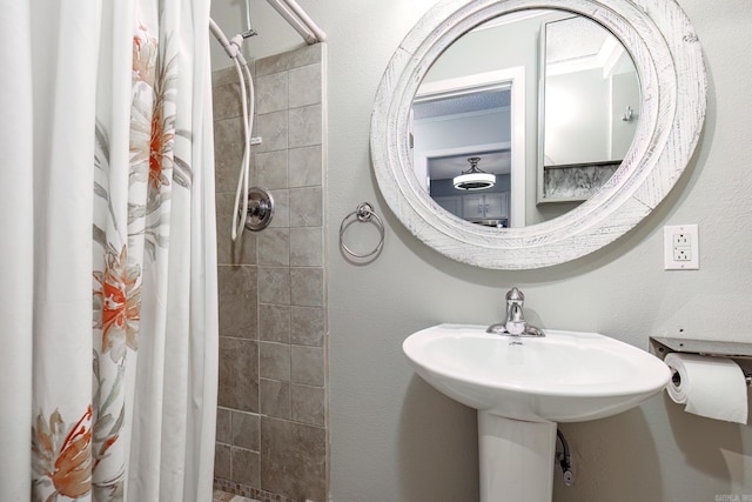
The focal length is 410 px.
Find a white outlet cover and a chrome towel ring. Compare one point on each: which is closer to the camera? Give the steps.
White outlet cover: pixel (683, 247), depth ≈ 102.2 cm
Chrome towel ring: pixel (363, 218), depth ≈ 131.6 cm
Depths: 102.2 < 131.6
Closer to the camera: white outlet cover
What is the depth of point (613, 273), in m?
1.08
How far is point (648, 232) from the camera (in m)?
1.05
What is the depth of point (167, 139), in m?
0.77
